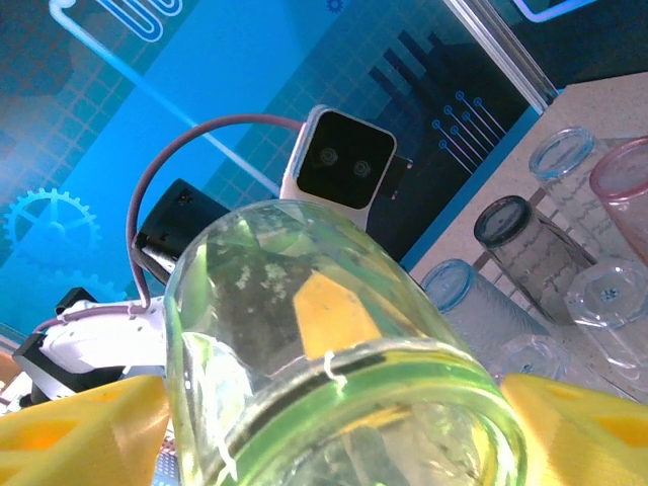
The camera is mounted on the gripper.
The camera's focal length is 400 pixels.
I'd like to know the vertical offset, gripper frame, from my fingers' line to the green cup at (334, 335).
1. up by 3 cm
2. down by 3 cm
1
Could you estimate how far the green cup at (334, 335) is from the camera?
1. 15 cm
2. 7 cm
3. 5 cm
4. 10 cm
2
